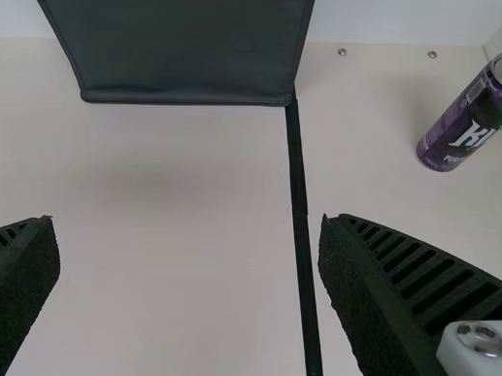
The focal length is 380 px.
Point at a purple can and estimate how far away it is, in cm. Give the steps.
Pixel: (492, 99)
Edge pixels: (460, 94), (496, 131)
Apparent size = sqrt((496 - 460)^2 + (131 - 94)^2) = 52 px
Actual size: about 5.4 cm
Depth = focal length * actual size / apparent size = 380 * 5.4 / 52 = 39.5 cm
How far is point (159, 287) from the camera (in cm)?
43.1
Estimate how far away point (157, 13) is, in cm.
41.5
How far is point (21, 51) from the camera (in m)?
0.580
